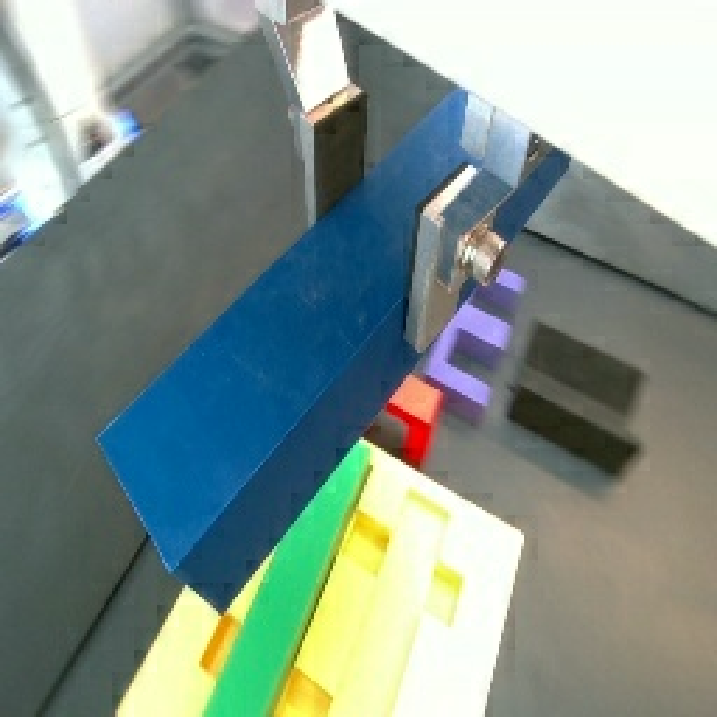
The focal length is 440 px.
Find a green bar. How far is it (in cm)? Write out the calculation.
Location: (256, 673)
Opposite edges: (267, 572), (319, 594)
Size in the image = sqrt((319 - 267)^2 + (594 - 572)^2) = 56 px
True size: about 4.0 cm
Depth = focal length * true size / size in the image = 440 * 4.0 / 56 = 31.4 cm
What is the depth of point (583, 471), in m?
0.45
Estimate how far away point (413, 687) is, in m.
0.31
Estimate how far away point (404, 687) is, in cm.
31.3
